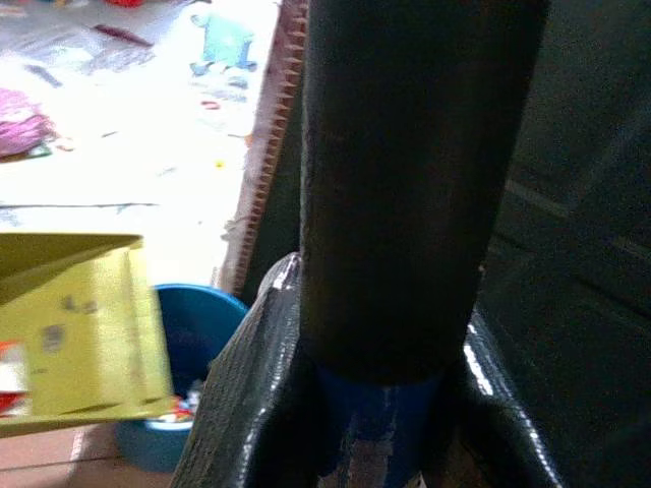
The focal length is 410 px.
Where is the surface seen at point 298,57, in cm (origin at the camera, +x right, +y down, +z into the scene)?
(-4.1, -27.8, 63.3)

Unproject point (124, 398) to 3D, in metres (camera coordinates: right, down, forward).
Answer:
(-0.263, 0.208, 0.542)

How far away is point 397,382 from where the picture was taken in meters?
0.060

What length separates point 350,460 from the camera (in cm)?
6.6

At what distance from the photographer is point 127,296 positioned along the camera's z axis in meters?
0.605

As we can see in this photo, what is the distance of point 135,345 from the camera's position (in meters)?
0.576

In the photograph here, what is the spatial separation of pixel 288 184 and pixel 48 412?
1.669 feet

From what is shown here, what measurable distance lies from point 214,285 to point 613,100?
0.948 metres

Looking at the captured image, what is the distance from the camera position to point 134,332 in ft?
1.913

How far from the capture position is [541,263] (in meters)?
0.656

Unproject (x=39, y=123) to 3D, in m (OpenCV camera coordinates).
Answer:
(-0.905, -0.366, 1.311)

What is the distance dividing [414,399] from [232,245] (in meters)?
0.996

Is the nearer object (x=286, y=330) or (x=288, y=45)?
(x=286, y=330)

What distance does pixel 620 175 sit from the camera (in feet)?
1.797

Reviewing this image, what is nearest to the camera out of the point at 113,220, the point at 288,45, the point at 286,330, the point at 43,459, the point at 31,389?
the point at 286,330

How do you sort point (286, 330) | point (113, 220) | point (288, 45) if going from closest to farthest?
point (286, 330) → point (288, 45) → point (113, 220)

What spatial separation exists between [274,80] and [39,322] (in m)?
0.520

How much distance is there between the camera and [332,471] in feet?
0.222

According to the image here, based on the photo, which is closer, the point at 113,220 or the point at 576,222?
the point at 576,222

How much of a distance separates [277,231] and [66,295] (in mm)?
404

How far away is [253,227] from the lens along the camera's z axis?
2.844ft

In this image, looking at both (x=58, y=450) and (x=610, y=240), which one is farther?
(x=58, y=450)

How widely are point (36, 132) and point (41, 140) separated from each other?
37 millimetres
